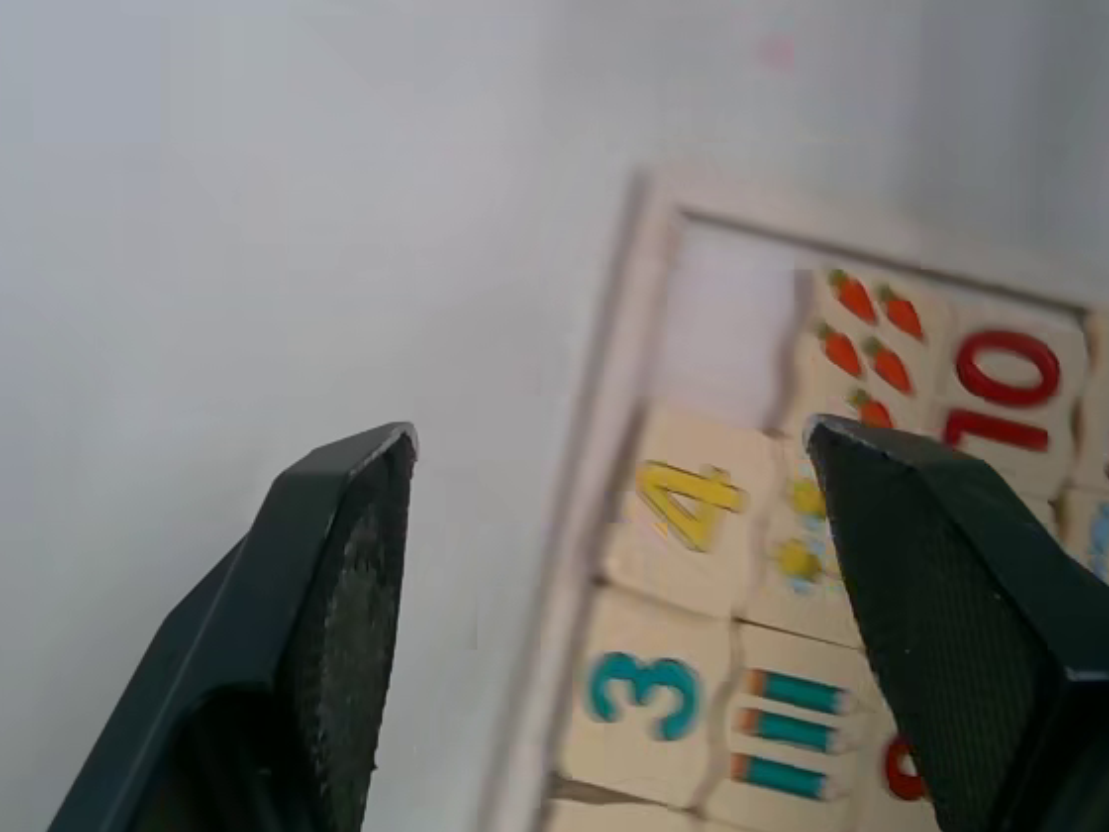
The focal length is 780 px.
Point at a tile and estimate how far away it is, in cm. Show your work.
Position in the image: (652, 666)
Edge pixels: (625, 794), (671, 609)
Size in the image = √((671 − 625)² + (794 − 609)²) = 191 px
Real size ≈ 3.5 cm
Depth = focal length × real size / size in the image = 780 × 3.5 / 191 = 14.3 cm
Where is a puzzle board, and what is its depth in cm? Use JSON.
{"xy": [696, 696], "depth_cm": 14.5}
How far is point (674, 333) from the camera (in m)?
0.157
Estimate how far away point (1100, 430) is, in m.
0.153
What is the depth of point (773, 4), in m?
0.168
